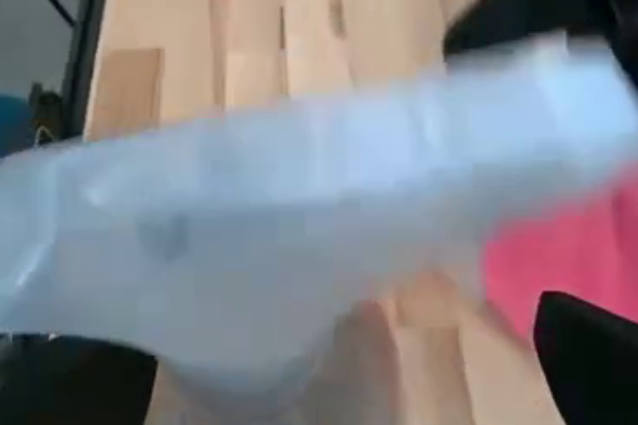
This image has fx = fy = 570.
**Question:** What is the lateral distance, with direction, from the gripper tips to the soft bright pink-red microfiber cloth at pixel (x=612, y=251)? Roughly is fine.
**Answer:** 169 mm to the right

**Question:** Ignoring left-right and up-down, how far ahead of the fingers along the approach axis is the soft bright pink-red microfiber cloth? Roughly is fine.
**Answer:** 203 mm

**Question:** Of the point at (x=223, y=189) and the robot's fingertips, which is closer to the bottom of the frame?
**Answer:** the robot's fingertips

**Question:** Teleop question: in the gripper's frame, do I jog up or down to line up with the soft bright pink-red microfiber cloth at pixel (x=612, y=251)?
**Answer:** down

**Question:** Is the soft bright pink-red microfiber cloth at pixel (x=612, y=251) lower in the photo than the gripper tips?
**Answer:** no

